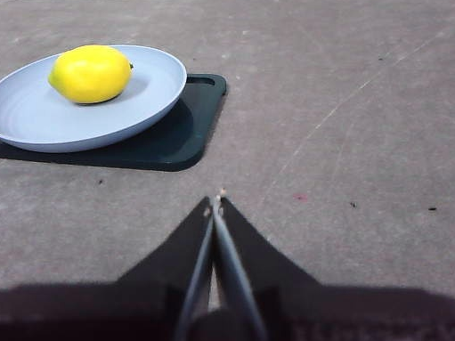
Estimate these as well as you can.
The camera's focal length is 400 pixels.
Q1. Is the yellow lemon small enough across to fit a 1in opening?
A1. no

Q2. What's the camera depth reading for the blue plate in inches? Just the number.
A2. 15.8

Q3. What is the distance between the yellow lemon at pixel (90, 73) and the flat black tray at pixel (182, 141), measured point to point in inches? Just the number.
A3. 4.4

